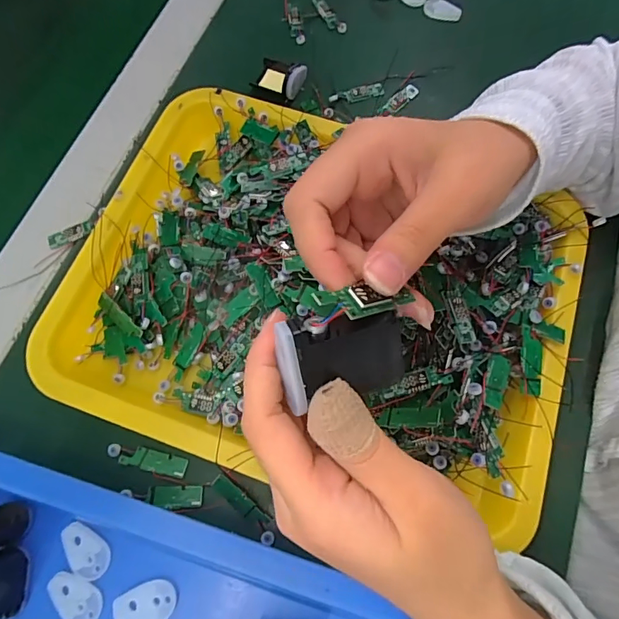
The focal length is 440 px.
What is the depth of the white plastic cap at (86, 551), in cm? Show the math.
Edges: (85, 524), (86, 579)
Actual size ≈ 3.3 cm
Apparent size = √((86 − 85)² + (579 − 524)²) = 55 px
Distance from the camera = focal length × actual size ÷ apparent size = 440 × 3.3 ÷ 55 = 26.4 cm
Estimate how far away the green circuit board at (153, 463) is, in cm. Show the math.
Edges: (121, 454), (186, 472)
Actual size ≈ 4.4 cm
Apparent size = √((186 − 121)² + (472 − 454)²) = 67 px
Distance from the camera = focal length × actual size ÷ apparent size = 440 × 4.4 ÷ 67 = 28.9 cm
